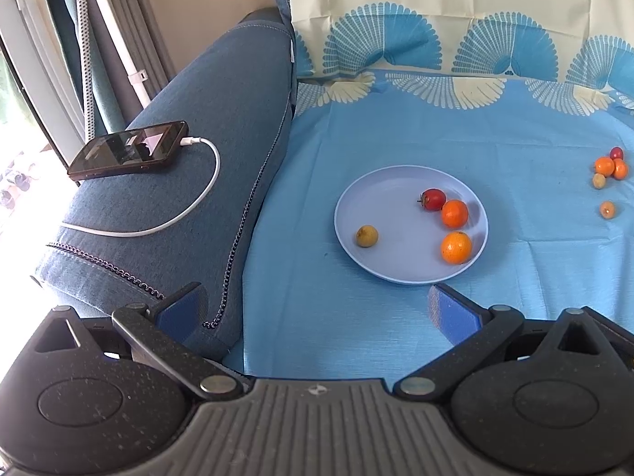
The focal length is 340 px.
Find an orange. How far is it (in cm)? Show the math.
Position in the image: (457, 244)
Opposite edges: (456, 231), (456, 264)
Span in pixels = 264 − 231 = 33 px
Physical span ≈ 3.8 cm
Depth = focal length × physical span / span in pixels = 340 × 3.8 / 33 = 39.2 cm
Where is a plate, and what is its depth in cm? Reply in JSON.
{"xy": [384, 198], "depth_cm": 46.6}
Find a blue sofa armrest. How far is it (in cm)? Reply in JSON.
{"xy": [232, 97], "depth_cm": 47.2}
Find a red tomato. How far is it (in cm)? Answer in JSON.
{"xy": [432, 200], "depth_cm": 43.5}
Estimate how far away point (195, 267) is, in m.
0.320
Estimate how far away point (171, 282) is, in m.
0.286
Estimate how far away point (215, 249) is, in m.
0.361
